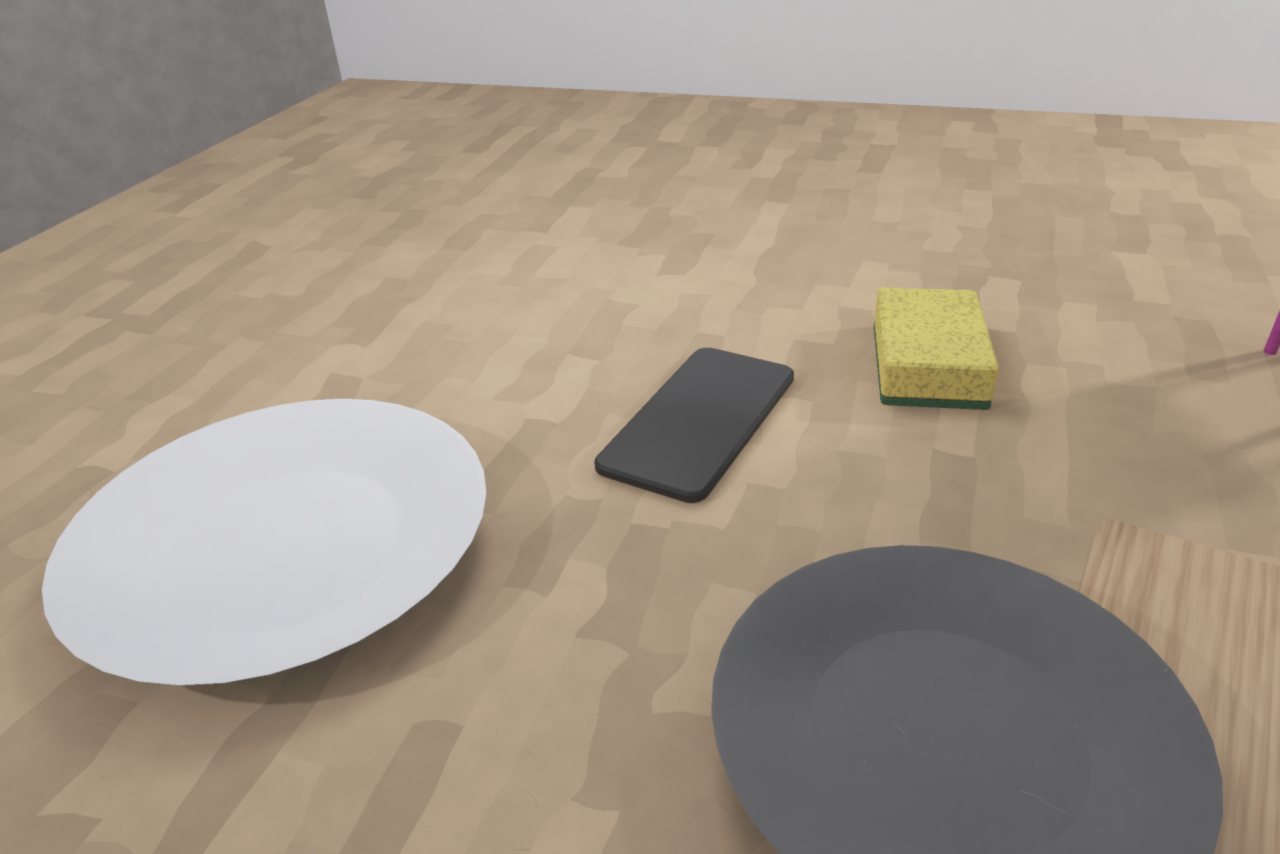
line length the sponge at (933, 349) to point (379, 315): 16.7 inches
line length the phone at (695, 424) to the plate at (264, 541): 10.3 inches
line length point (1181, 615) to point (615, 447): 12.3 inches
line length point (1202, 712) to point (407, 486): 16.5 inches
